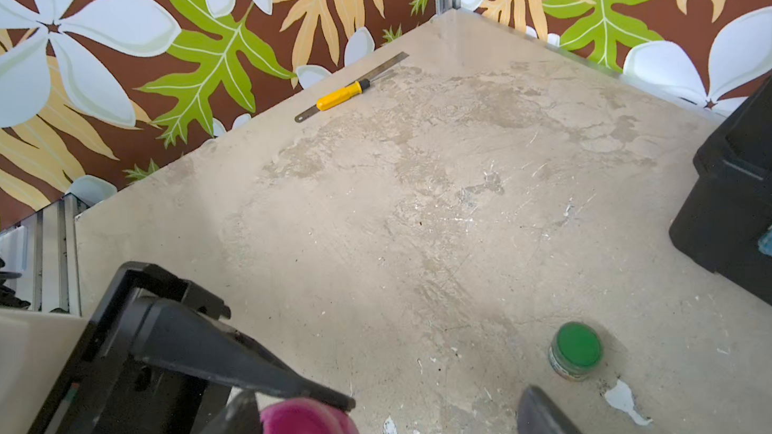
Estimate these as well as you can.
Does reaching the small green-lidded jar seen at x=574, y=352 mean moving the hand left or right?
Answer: right
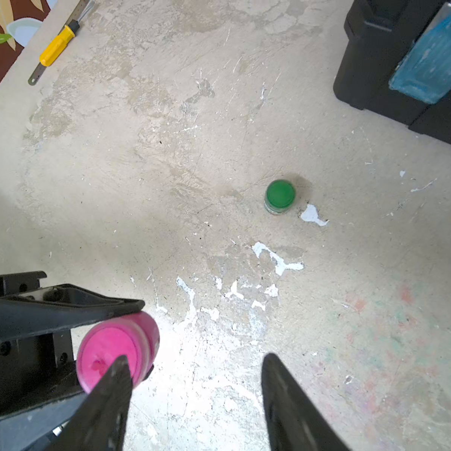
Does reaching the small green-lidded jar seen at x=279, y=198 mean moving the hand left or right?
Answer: right
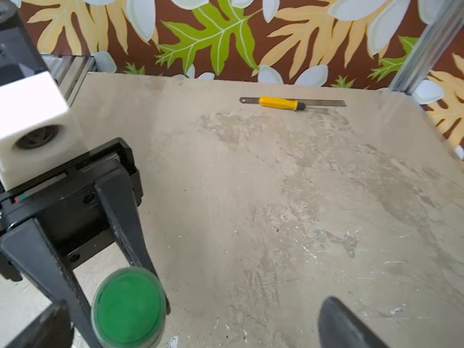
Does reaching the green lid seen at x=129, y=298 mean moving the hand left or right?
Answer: left
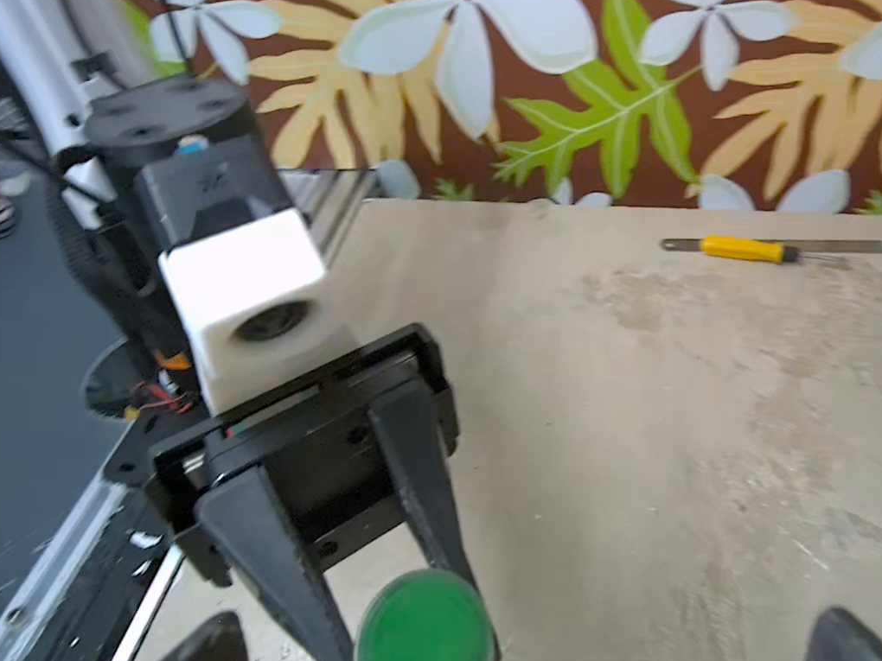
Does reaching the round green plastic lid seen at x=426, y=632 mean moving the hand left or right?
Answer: left
